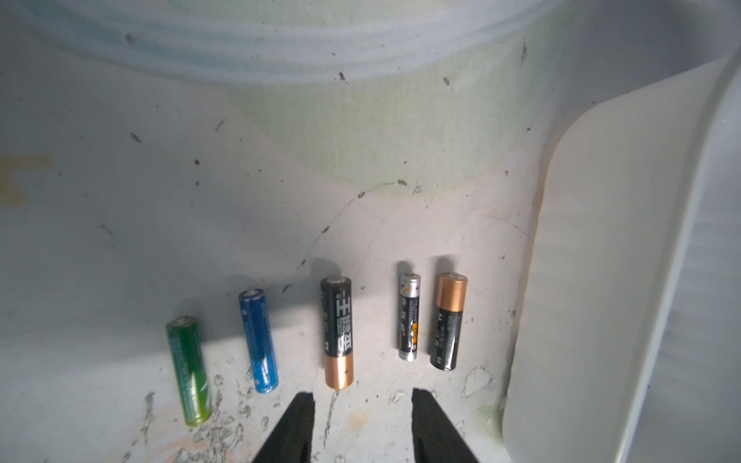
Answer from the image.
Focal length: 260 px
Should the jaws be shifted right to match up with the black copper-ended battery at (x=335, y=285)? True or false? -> false
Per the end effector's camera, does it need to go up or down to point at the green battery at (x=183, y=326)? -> up
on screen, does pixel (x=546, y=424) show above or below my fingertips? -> below
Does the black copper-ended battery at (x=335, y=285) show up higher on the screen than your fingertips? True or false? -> true
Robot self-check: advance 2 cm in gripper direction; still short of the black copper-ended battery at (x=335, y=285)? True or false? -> true
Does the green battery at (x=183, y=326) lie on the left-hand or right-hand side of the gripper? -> left
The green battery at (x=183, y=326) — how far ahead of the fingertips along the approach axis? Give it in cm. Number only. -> 1.5
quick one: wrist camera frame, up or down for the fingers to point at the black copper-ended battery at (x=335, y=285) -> up
